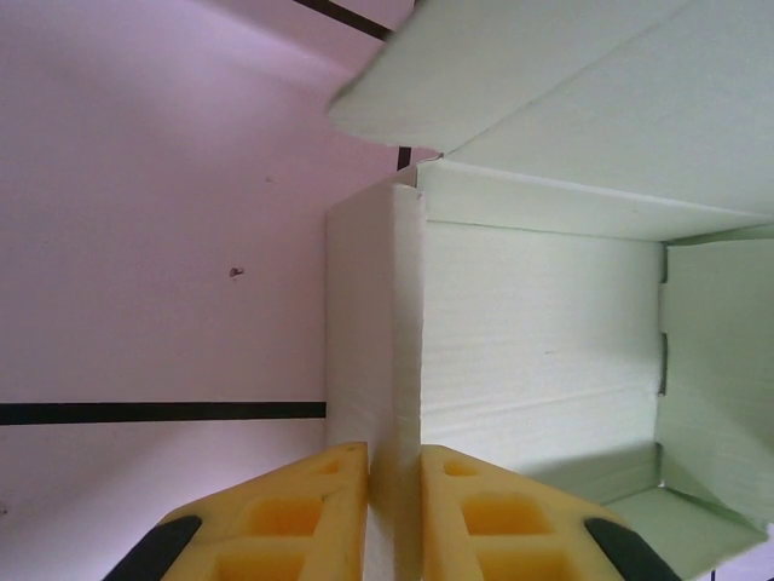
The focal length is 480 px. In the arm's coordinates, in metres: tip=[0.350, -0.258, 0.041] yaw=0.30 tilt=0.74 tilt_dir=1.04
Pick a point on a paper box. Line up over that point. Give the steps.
Paper box: pixel (517, 323)
Where the gripper would land: (335, 438)
Gap right in the picture ~ 0.066 m
Gap up in the picture ~ 0.026 m
Picture right, in the arm's axes = (cos(yaw), sin(yaw)) = (cos(0.30), sin(0.30)) = (0.955, 0.296)
Picture up, in the arm's axes = (-sin(yaw), cos(yaw)) = (-0.296, 0.955)
Move = gap right * picture right + gap up * picture up = 0.066 * (0.955, 0.296) + 0.026 * (-0.296, 0.955) = (0.055, 0.044) m
Goal = tip + move = (0.350, -0.258) + (0.055, 0.044) = (0.405, -0.214) m
Distance to move = sqrt(0.055**2 + 0.044**2) = 0.070 m
Lined up before the move (within 0.02 m)? 0.070 >= 0.02, so no
